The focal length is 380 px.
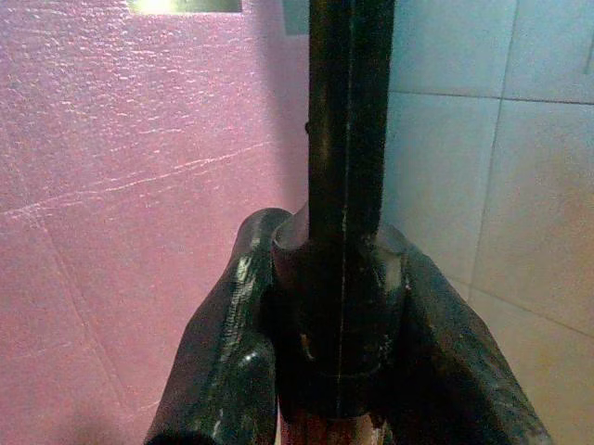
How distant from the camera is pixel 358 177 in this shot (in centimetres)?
5.5

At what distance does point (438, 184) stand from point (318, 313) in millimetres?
432

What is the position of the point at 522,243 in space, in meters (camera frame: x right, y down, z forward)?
(0.238, 0.025, 0.403)

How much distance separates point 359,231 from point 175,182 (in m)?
0.21

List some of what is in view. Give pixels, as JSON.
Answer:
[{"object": "thinner black rod", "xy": [345, 138]}]

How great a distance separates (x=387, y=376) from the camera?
6.7cm

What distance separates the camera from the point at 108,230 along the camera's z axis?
0.23 m

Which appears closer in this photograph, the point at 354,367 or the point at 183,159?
the point at 354,367

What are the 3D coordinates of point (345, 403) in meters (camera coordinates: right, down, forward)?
(0.008, 0.033, 0.067)

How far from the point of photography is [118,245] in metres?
0.24

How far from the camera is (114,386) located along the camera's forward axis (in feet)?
0.85

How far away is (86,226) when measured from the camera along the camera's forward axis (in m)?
0.22

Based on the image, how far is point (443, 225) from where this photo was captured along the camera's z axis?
0.47m

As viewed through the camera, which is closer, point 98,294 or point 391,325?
point 391,325

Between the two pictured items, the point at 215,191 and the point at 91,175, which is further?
the point at 215,191

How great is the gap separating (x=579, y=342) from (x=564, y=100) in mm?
249

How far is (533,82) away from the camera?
13.38 inches

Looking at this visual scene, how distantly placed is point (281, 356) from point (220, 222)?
0.22 meters
